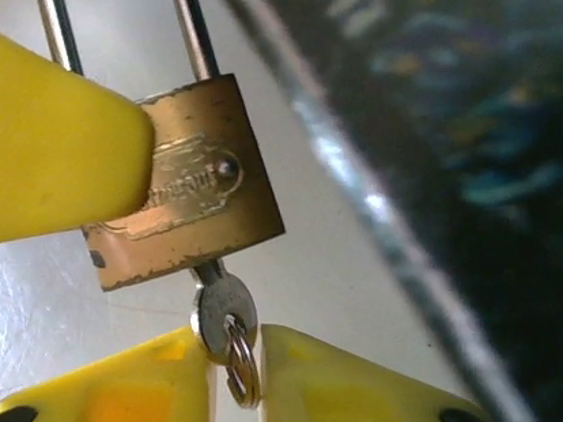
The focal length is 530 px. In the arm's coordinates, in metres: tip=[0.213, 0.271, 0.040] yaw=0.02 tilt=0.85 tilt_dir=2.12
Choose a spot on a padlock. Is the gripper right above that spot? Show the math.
Padlock: at (188, 180)
Going straight down, the gripper lands at: (240, 350)
Offset right in the image ≈ 0.005 m (measured in the arm's xy plane; from this camera angle, the point appears left of the landing spot)
Offset up in the image ≈ 0.026 m
Image right, in the arm's axes = (cos(yaw), sin(yaw)) = (cos(0.02), sin(0.02)) = (1.000, 0.020)
Image up, in the arm's axes = (-sin(yaw), cos(yaw)) = (-0.020, 1.000)
Move = offset right · image right + offset up · image up = 0.005 · (1.000, 0.020) + 0.026 · (-0.020, 1.000) = (0.004, 0.026) m
Target = tip + move = (0.213, 0.271) + (0.004, 0.026) = (0.217, 0.297) m
Distance to move = √(0.004² + 0.026²) = 0.026 m
Lined up (within 0.02 m)? 0.026 ≥ 0.02, so no
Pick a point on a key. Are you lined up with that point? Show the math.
Key: at (223, 312)
Going straight down, the gripper lands at: (240, 350)
Offset right in the image ≈ 0.002 m
Offset up in the image ≈ 0.007 m
Image right, in the arm's axes = (cos(yaw), sin(yaw)) = (cos(0.02), sin(0.02)) = (1.000, 0.020)
Image up, in the arm's axes = (-sin(yaw), cos(yaw)) = (-0.020, 1.000)
Move = offset right · image right + offset up · image up = 0.002 · (1.000, 0.020) + 0.007 · (-0.020, 1.000) = (0.002, 0.007) m
Target = tip + move = (0.213, 0.271) + (0.002, 0.007) = (0.215, 0.278) m
Distance to move = √(0.002² + 0.007²) = 0.007 m
Lined up (within 0.02 m)? 0.007 < 0.02, so yes
